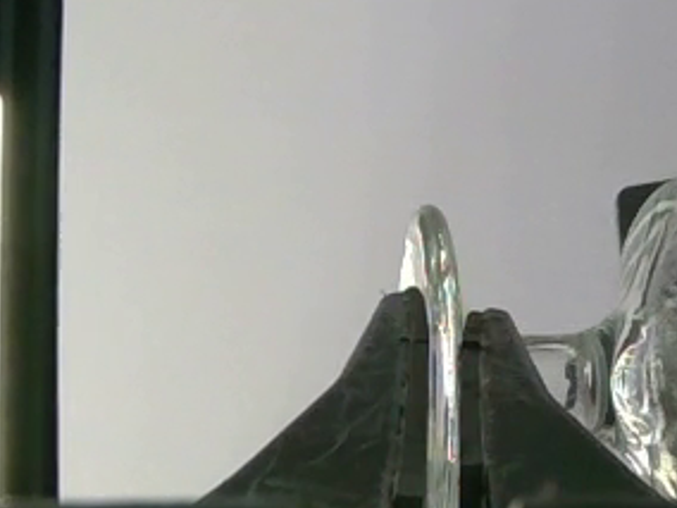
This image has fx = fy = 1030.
### How far is the surface at (382,8) away from the surface at (511,113)? Use centimeters. Format: JSON
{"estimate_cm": 12.1}

### Give me the range from the camera to the surface at (582,118). Use centimeters. Format: JSON
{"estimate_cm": 70.5}

### Please report the distance between the lens and the surface at (525,182). Use centimeters. Format: JSON
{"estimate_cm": 72.5}

### Between the surface at (578,5) and the surface at (675,172), what's the distance? Use centimeters. Format: JSON
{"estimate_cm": 13.4}

### Where along the depth axis is the surface at (382,8), counting from the camera? Use centimeters. Format: JSON
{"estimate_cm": 73.9}

### Checking: how far is the surface at (578,5) from my camera right now? Use centimeters. Format: JSON
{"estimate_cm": 69.4}

### How far off is the surface at (675,172) from whoever took this picture? Use centimeters. Format: JSON
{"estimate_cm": 68.8}

### Is the separation between the surface at (511,113) and the camera under 100 cm? Format: JSON
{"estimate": true}

